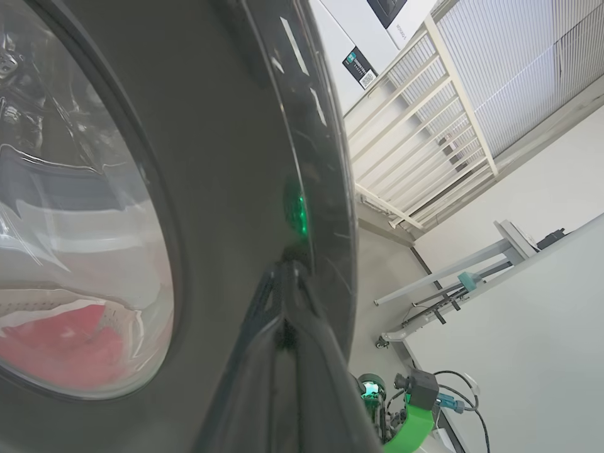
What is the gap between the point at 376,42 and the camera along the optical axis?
0.442 m

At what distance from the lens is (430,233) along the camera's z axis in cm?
273.0

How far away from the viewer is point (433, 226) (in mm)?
2724

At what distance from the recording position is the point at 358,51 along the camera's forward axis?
1.445 feet

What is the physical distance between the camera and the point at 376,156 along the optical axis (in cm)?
208.3

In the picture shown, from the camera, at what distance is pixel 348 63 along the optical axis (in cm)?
45.1
